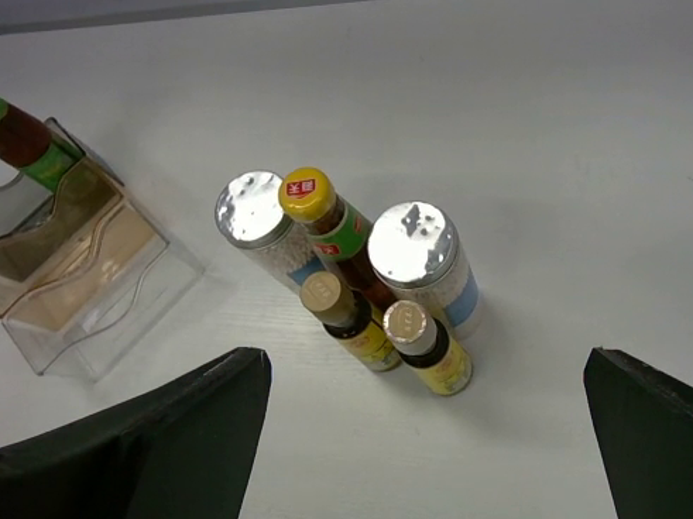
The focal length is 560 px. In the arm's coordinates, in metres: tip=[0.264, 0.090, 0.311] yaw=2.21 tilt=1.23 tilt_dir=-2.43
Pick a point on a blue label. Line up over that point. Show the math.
Blue label: at (459, 312)
Where the gripper would land: (509, 449)
Error right in the picture: about -0.026 m
Error up in the picture: about 0.090 m
Picture right, in the arm's axes = (cos(yaw), sin(yaw)) = (cos(2.21), sin(2.21)) = (-0.597, 0.803)
Picture up, in the arm's axes = (-sin(yaw), cos(yaw)) = (-0.803, -0.597)
Move = error right * picture right + error up * picture up = -0.026 * (-0.597, 0.803) + 0.090 * (-0.803, -0.597) = (-0.057, -0.075) m
Target = tip + move = (0.264, 0.090) + (-0.057, -0.075) = (0.207, 0.015) m
Length of the move = sqrt((-0.057)^2 + (-0.075)^2) = 0.094 m
Lined up already (within 0.02 m)? 0.094 >= 0.02, so no
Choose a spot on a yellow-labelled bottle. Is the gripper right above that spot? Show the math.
Yellow-labelled bottle: at (342, 309)
Where the gripper would land: (509, 449)
Error right in the picture: about -0.091 m
Error up in the picture: about 0.076 m
Picture right, in the arm's axes = (cos(yaw), sin(yaw)) = (cos(2.21), sin(2.21)) = (-0.597, 0.803)
Picture up, in the arm's axes = (-sin(yaw), cos(yaw)) = (-0.803, -0.597)
Move = error right * picture right + error up * picture up = -0.091 * (-0.597, 0.803) + 0.076 * (-0.803, -0.597) = (-0.007, -0.118) m
Target = tip + move = (0.264, 0.090) + (-0.007, -0.118) = (0.257, -0.028) m
Length of the move = sqrt((-0.007)^2 + (-0.118)^2) = 0.118 m
Lined up (within 0.02 m)? 0.118 >= 0.02, so no
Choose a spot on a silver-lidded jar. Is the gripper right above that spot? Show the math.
Silver-lidded jar: at (251, 220)
Where the gripper would land: (509, 449)
Error right in the picture: about -0.156 m
Error up in the picture: about 0.141 m
Picture right, in the arm's axes = (cos(yaw), sin(yaw)) = (cos(2.21), sin(2.21)) = (-0.597, 0.803)
Picture up, in the arm's axes = (-sin(yaw), cos(yaw)) = (-0.803, -0.597)
Move = error right * picture right + error up * picture up = -0.156 * (-0.597, 0.803) + 0.141 * (-0.803, -0.597) = (-0.020, -0.209) m
Target = tip + move = (0.264, 0.090) + (-0.020, -0.209) = (0.244, -0.119) m
Length of the move = sqrt((-0.020)^2 + (-0.209)^2) = 0.210 m
Lined up (within 0.02 m)? 0.210 >= 0.02, so no
